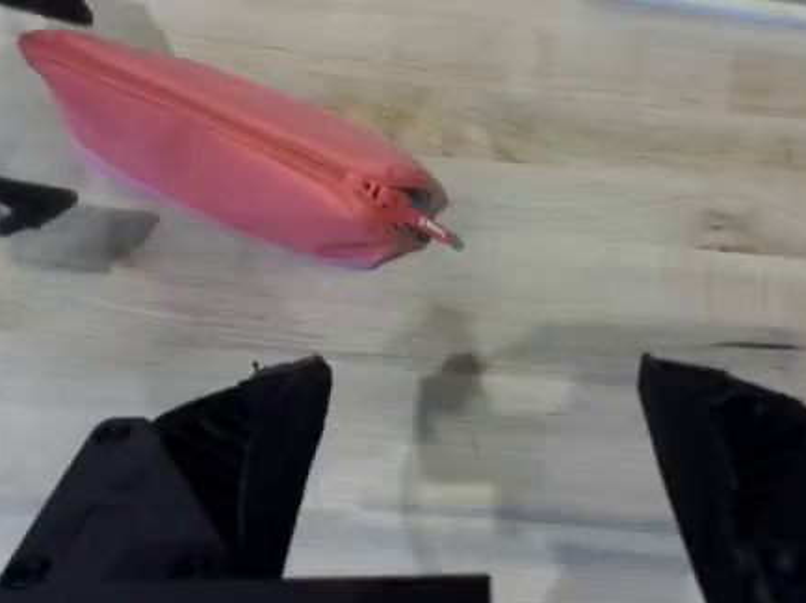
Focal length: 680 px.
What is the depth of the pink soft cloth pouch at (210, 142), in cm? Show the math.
Real size ≈ 23.0 cm
Edges: (42, 76), (454, 238)
Size in pixels = √((454 − 42)² + (238 − 76)²) = 443 px
Depth = focal length × real size / size in pixels = 680 × 23.0 / 443 = 35.3 cm
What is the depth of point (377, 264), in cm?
43.0
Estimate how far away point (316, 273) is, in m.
0.43
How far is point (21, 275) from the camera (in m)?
0.43
